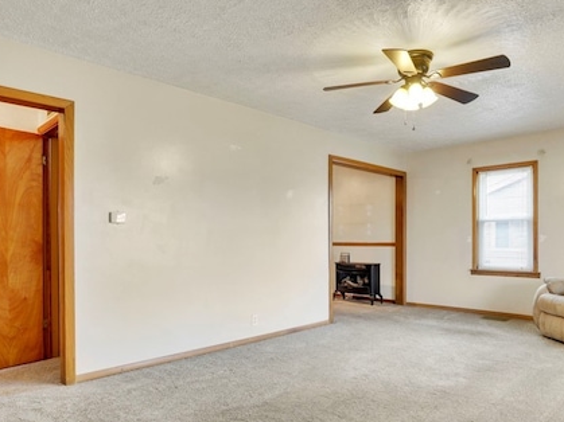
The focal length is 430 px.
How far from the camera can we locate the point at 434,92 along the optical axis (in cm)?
337

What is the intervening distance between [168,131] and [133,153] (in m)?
0.43

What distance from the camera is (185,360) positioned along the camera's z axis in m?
3.92

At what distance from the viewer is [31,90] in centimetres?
333

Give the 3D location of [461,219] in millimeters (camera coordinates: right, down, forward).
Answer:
(2741, 142, 6391)

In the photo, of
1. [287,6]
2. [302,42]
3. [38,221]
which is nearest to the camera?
[287,6]

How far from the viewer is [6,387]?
3296 mm

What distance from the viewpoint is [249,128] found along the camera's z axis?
4.78 metres

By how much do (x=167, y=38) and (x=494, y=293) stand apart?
211 inches

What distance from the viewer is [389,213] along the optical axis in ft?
23.9

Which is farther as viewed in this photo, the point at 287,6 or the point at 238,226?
the point at 238,226

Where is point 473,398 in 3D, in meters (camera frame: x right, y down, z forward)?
(1.33, 1.30, 2.83)

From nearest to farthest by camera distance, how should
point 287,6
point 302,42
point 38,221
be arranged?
point 287,6 < point 302,42 < point 38,221

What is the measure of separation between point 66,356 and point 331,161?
12.4ft

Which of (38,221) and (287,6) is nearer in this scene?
(287,6)

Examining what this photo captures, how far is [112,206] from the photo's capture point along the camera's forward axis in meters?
3.68

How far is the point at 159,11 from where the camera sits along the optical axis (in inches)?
111

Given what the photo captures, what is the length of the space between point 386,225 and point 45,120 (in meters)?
5.21

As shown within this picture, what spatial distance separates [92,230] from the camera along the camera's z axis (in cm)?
355

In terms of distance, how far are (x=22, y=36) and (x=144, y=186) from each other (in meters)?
1.37

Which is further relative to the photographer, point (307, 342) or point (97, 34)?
point (307, 342)

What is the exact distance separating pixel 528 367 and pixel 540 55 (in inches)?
101

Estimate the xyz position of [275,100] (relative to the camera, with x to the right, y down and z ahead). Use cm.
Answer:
(-6, -114, 450)
